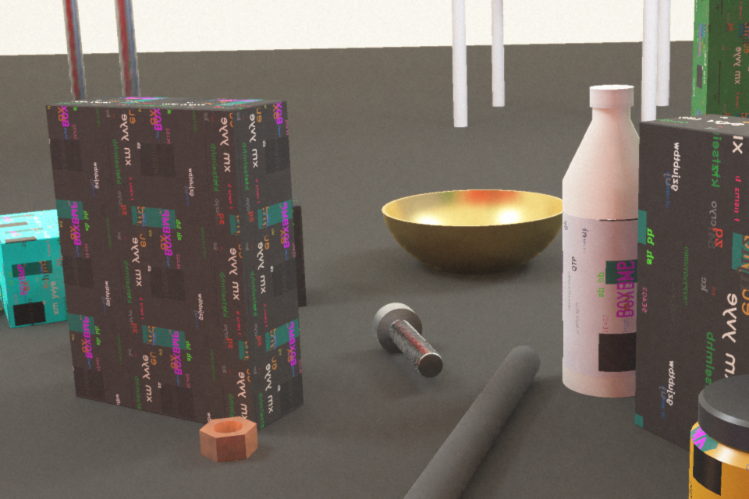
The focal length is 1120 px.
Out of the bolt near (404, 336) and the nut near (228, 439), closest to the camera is the nut.
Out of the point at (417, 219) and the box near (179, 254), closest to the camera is the box near (179, 254).
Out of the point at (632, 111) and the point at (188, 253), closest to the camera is the point at (188, 253).
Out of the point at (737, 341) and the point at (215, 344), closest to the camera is the point at (737, 341).
